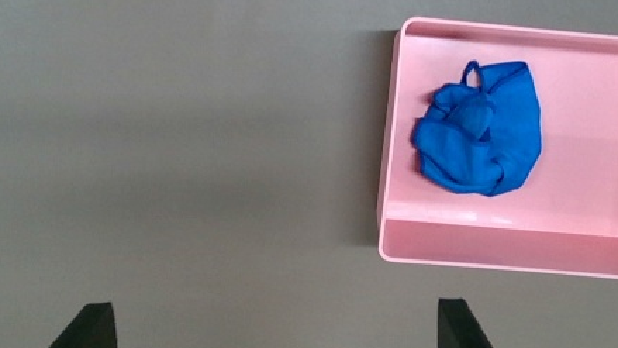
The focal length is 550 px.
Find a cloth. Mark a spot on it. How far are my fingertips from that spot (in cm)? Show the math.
Where the fingertips would meet: at (277, 310), depth ≈ 16.4 cm
Cloth: at (476, 138), depth ≈ 58.8 cm
Forward = object depth - fingertip depth = 58.8 - 16.4 = 42.4 cm
Right of the fingertips ≈ 18.7 cm
Down from the fingertips ≈ -3.1 cm
Total distance = √(forward² + right² + down²) = √(42.4² + 18.7² + (-3.1)²) = 46.4 cm
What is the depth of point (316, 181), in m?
0.64
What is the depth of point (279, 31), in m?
0.62
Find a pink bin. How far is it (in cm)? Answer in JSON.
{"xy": [611, 202], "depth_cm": 64.1}
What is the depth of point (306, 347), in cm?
67.1
